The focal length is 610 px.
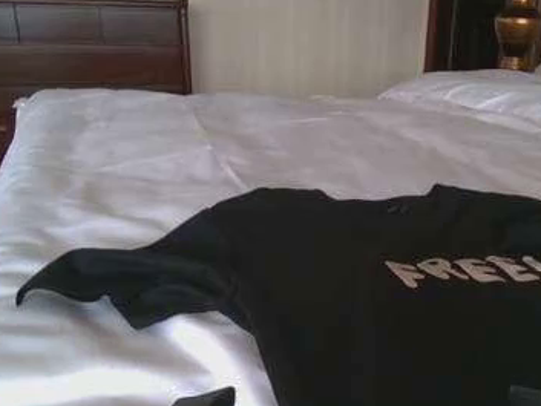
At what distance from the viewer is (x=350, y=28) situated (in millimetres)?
3807

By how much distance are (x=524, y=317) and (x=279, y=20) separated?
3434mm

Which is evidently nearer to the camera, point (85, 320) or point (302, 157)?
point (85, 320)

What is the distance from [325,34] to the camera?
3778 millimetres

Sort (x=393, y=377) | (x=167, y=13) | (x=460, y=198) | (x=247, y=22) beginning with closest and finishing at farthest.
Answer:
(x=393, y=377)
(x=460, y=198)
(x=167, y=13)
(x=247, y=22)

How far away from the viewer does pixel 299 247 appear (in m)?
0.57

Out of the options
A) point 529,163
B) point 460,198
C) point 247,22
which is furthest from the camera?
point 247,22

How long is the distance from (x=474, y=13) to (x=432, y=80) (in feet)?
7.34

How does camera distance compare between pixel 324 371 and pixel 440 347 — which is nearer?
pixel 324 371

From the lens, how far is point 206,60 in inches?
143.85

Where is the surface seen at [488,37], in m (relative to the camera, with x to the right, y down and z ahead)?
(1.389, -1.054, 3.823)

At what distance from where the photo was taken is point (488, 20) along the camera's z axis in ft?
12.44

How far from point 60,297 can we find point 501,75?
1.62 m

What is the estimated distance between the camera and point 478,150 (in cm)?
99.1

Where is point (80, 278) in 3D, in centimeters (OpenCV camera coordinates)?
(-14.4, 5.9, 47.8)

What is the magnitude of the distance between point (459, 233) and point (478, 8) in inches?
139.14

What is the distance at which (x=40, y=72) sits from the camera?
118.07 inches

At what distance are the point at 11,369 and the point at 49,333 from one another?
4.6 centimetres

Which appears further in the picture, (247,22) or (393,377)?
(247,22)

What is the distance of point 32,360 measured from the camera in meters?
0.41

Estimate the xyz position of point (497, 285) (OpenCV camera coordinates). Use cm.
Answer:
(20.3, 7.4, 51.9)

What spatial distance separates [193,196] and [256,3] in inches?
122.64

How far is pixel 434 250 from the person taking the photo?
23.42 inches
